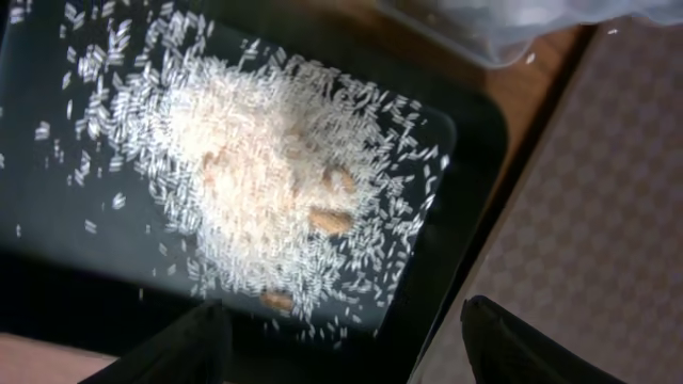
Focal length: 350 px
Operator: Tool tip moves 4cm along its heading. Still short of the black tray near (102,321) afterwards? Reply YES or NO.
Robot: YES
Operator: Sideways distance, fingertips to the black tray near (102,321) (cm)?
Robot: 13.1cm to the left
